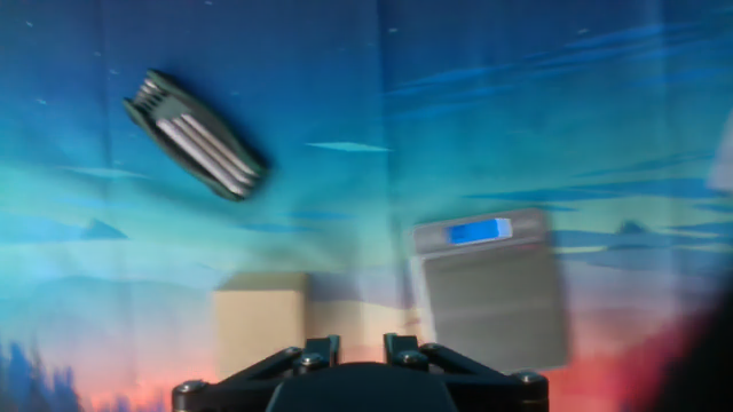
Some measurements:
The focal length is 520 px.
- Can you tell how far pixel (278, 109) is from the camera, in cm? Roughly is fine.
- Around 40 centimetres
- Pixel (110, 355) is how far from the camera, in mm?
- Around 407 millimetres
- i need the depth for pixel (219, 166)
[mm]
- Around 383 millimetres
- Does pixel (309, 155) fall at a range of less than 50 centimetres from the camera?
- Yes
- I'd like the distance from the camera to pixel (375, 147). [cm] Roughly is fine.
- Around 40 centimetres
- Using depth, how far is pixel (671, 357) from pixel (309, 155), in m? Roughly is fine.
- Around 0.33 metres
